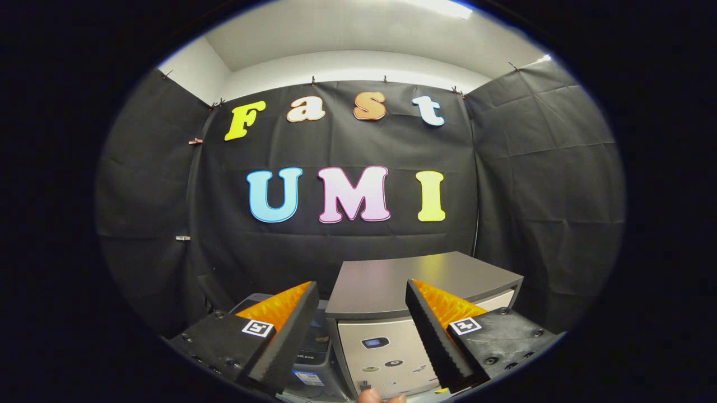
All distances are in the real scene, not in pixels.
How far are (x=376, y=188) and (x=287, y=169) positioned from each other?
478 millimetres

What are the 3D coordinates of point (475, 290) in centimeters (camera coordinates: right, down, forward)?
(20.9, 17.2, 26.0)

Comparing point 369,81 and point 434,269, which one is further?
point 369,81

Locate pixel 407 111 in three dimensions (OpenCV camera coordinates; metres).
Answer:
(0.276, -0.695, 0.962)

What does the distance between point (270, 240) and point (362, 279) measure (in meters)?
0.66

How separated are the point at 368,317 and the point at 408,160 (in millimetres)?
891

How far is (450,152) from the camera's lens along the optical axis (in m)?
0.96

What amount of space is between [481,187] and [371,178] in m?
0.67

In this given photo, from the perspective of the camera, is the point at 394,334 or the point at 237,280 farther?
the point at 237,280

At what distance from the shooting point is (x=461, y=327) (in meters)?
0.06

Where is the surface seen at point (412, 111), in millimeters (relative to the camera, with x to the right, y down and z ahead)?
(311, -706, 964)

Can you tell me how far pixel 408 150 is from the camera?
3.104 feet

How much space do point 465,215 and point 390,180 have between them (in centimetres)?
50.2

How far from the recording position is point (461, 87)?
100.1 centimetres

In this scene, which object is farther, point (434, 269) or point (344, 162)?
point (344, 162)

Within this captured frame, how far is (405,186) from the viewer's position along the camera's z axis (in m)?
0.93

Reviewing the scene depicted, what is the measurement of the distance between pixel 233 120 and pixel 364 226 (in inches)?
47.37

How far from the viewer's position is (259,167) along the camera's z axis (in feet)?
2.87

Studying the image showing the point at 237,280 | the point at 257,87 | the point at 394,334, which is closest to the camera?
the point at 394,334

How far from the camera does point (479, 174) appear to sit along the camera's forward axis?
3.073 feet

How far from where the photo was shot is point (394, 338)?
0.802ft

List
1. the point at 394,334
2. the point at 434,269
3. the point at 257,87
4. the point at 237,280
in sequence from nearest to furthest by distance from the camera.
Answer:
the point at 394,334, the point at 434,269, the point at 237,280, the point at 257,87

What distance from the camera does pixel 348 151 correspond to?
0.92 metres
